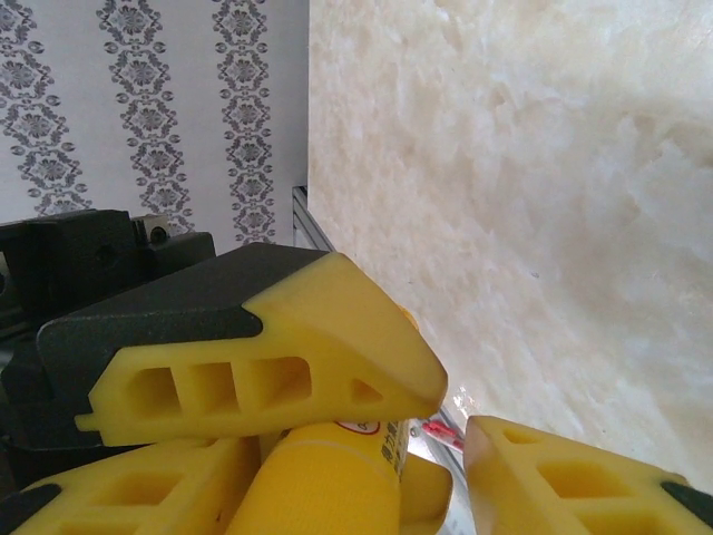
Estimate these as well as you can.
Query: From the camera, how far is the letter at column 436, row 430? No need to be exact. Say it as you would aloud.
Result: four hundred eight millimetres
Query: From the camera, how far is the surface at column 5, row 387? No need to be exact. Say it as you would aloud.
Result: seventy-seven millimetres
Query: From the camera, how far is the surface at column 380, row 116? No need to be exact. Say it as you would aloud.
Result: four hundred ten millimetres
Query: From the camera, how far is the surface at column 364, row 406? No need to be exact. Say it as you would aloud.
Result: seventy-eight millimetres
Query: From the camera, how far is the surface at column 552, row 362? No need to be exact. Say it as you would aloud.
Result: two hundred sixty-five millimetres
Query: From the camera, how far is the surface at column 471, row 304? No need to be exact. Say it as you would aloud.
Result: three hundred thirty millimetres
